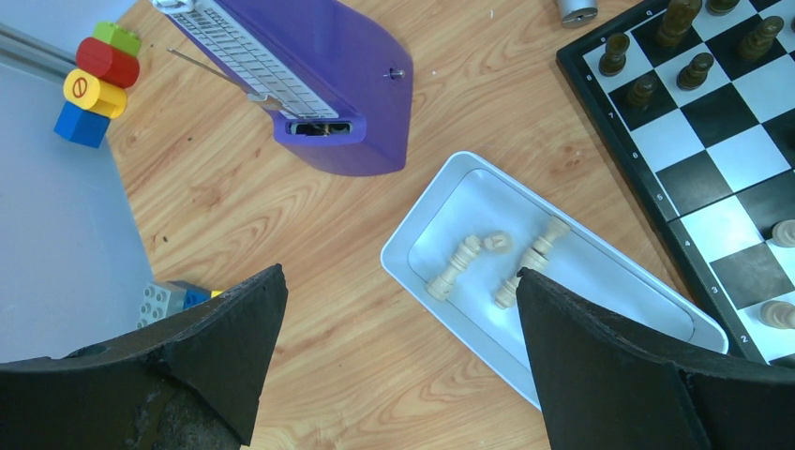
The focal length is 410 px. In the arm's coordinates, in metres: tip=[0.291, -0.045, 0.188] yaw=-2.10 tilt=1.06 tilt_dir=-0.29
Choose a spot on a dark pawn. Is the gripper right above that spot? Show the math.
Dark pawn: at (691, 79)
Where the gripper would land: (487, 278)
Gap right in the picture ≈ 0.133 m
Gap up in the picture ≈ 0.125 m
Picture right, in the arm's axes = (cos(yaw), sin(yaw)) = (cos(-2.10), sin(-2.10)) = (-0.505, -0.863)
Picture up, in the arm's axes = (-sin(yaw), cos(yaw)) = (0.863, -0.505)
Move = gap right * picture right + gap up * picture up = 0.133 * (-0.505, -0.863) + 0.125 * (0.863, -0.505) = (0.041, -0.178) m
New position = tip + move = (0.291, -0.045) + (0.041, -0.178) = (0.332, -0.223) m
Length of the move = sqrt(0.041^2 + (-0.178)^2) = 0.183 m
Lined up (within 0.02 m)? 0.183 >= 0.02, so no
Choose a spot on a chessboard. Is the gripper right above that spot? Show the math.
Chessboard: at (699, 145)
Where the gripper would land: (487, 278)
Gap right in the picture ≈ 0.139 m
Gap up in the picture ≈ 0.086 m
Picture right, in the arm's axes = (cos(yaw), sin(yaw)) = (cos(-2.10), sin(-2.10)) = (-0.505, -0.863)
Picture up, in the arm's axes = (-sin(yaw), cos(yaw)) = (0.863, -0.505)
Move = gap right * picture right + gap up * picture up = 0.139 * (-0.505, -0.863) + 0.086 * (0.863, -0.505) = (0.004, -0.163) m
New position = tip + move = (0.291, -0.045) + (0.004, -0.163) = (0.295, -0.208) m
Length of the move = sqrt(0.004^2 + (-0.163)^2) = 0.163 m
Lined up (within 0.02 m)? 0.163 >= 0.02, so no
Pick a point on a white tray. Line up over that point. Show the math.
White tray: at (472, 202)
Where the gripper would land: (487, 278)
Gap right in the picture ≈ -0.011 m
Gap up in the picture ≈ 0.060 m
Picture right, in the arm's axes = (cos(yaw), sin(yaw)) = (cos(-2.10), sin(-2.10)) = (-0.505, -0.863)
Picture up, in the arm's axes = (-sin(yaw), cos(yaw)) = (0.863, -0.505)
Move = gap right * picture right + gap up * picture up = -0.011 * (-0.505, -0.863) + 0.060 * (0.863, -0.505) = (0.057, -0.021) m
New position = tip + move = (0.291, -0.045) + (0.057, -0.021) = (0.348, -0.066) m
Length of the move = sqrt(0.057^2 + (-0.021)^2) = 0.061 m
Lined up to begin with (within 0.02 m)? 0.061 >= 0.02, so no
